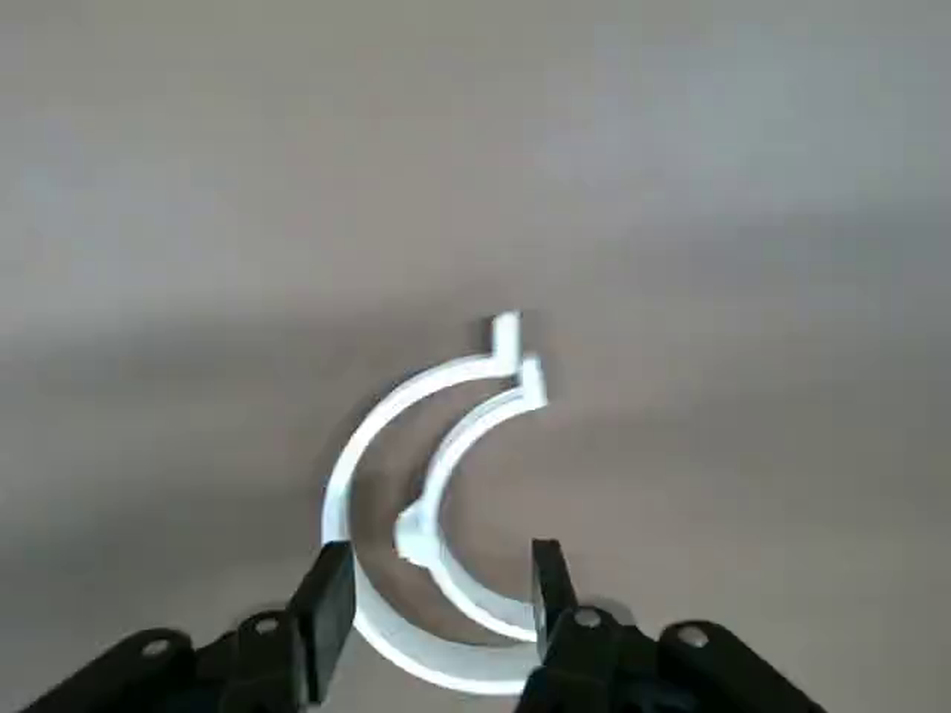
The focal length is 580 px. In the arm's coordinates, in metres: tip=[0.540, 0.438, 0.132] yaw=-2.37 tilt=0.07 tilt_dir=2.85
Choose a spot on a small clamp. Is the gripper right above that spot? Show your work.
Small clamp: pixel (462, 432)
Where the gripper would land: (451, 435)
Offset right in the picture ≈ 0.006 m
Offset up in the picture ≈ 0.001 m
Picture right, in the arm's axes = (cos(yaw), sin(yaw)) = (cos(-2.37), sin(-2.37)) = (-0.717, -0.697)
Picture up, in the arm's axes = (-sin(yaw), cos(yaw)) = (0.697, -0.717)
Move = offset right × picture right + offset up × picture up = 0.006 × (-0.717, -0.697) + 0.001 × (0.697, -0.717) = (-0.004, -0.005) m
Goal = tip + move = (0.540, 0.438) + (-0.004, -0.005) = (0.536, 0.433) m
Length of the move = √((-0.004)² + (-0.005)²) = 0.006 m
Lined up (within 0.02 m)? 0.006 < 0.02, so yes
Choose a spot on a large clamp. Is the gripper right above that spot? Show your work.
Large clamp: pixel (348, 459)
Where the gripper would land: (451, 435)
Offset right in the picture ≈ -0.047 m
Offset up in the picture ≈ -0.009 m
Picture right, in the arm's axes = (cos(yaw), sin(yaw)) = (cos(-2.37), sin(-2.37)) = (-0.717, -0.697)
Picture up, in the arm's axes = (-sin(yaw), cos(yaw)) = (0.697, -0.717)
Move = offset right × picture right + offset up × picture up = -0.047 × (-0.717, -0.697) + (-0.009) × (0.697, -0.717) = (0.027, 0.039) m
Goal = tip + move = (0.540, 0.438) + (0.027, 0.039) = (0.567, 0.477) m
Length of the move = √(0.027² + 0.039²) = 0.047 m
Lined up (within 0.02 m)? 0.047 ≥ 0.02, so no
